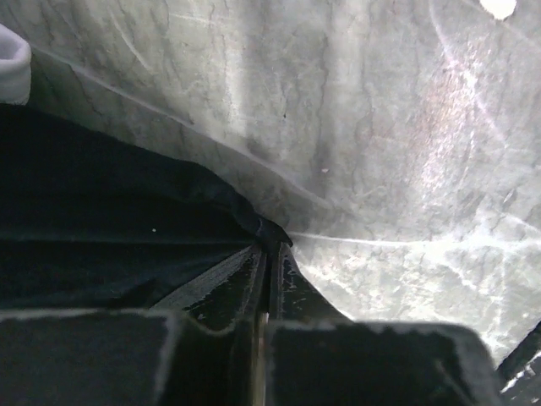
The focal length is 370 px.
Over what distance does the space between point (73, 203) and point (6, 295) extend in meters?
0.05

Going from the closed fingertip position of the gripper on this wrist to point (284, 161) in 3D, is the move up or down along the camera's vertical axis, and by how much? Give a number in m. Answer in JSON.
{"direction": "up", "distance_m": 0.033}

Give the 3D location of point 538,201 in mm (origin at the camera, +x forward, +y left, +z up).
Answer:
(120, -92, 0)

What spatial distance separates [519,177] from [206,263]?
0.391 feet

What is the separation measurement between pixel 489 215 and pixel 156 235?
12.4cm

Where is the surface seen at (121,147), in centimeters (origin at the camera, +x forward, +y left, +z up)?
(13.7, 5.5, 2.0)

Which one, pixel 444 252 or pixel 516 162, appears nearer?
pixel 516 162

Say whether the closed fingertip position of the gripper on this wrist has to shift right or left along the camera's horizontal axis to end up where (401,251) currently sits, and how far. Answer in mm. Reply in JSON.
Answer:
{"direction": "right", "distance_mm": 52}

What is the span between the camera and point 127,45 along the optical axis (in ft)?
0.38

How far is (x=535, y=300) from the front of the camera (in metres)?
0.15

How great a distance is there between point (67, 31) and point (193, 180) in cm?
6.1

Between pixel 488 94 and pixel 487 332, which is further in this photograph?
pixel 487 332

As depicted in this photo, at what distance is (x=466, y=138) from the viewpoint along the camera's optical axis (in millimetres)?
112

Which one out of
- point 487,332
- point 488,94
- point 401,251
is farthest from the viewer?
point 487,332

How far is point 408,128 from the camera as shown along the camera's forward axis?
114 millimetres

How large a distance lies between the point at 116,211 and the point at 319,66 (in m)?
0.09

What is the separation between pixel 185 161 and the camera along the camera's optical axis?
0.14m

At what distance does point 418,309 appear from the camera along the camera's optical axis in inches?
6.49

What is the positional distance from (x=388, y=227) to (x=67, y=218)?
0.12 m

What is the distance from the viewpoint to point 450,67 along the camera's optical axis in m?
0.10

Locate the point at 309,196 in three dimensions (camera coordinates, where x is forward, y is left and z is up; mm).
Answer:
(138, -15, 2)

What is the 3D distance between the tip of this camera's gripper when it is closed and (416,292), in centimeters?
6.7

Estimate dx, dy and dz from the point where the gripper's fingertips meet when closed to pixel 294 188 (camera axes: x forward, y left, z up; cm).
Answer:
(-1.3, -0.7, 2.4)

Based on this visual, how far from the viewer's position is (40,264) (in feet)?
0.47

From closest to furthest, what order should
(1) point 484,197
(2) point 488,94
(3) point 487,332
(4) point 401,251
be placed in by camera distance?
1. (2) point 488,94
2. (1) point 484,197
3. (4) point 401,251
4. (3) point 487,332

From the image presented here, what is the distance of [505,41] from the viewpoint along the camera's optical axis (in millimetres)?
94

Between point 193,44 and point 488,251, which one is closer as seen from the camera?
point 193,44
